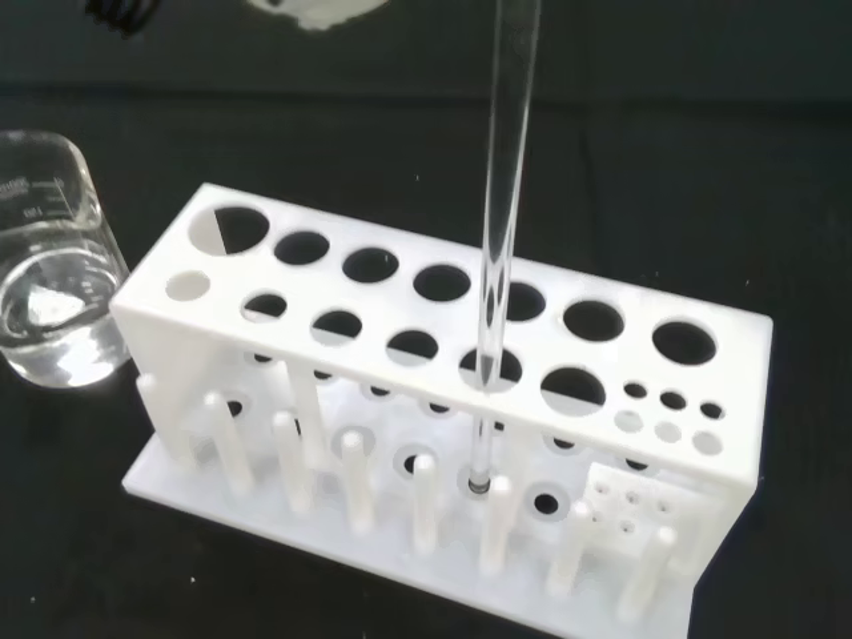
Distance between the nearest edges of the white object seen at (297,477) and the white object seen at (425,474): 1.7 in
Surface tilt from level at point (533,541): 2 degrees
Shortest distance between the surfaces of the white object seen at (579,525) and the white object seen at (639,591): 0.6 in
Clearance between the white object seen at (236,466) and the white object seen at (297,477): 0.7 in
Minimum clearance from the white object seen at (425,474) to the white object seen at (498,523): 0.7 in
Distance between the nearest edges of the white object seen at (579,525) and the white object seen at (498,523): 0.6 in
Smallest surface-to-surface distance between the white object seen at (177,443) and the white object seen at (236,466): 0.7 in
